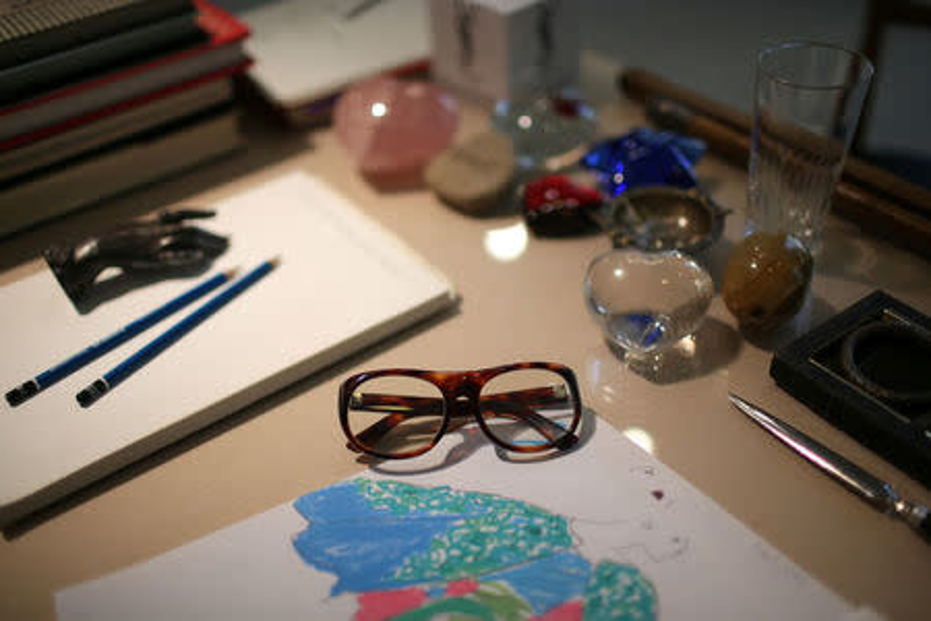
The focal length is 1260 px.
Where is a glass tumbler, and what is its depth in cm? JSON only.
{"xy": [801, 135], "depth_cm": 80.1}
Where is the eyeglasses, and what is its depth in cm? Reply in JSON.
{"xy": [460, 402], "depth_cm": 73.7}
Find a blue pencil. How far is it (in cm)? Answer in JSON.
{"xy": [170, 336], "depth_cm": 78.6}
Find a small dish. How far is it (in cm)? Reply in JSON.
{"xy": [663, 220], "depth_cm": 84.2}
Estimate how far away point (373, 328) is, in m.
0.784
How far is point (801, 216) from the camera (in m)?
0.829
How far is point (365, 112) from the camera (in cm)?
93.8
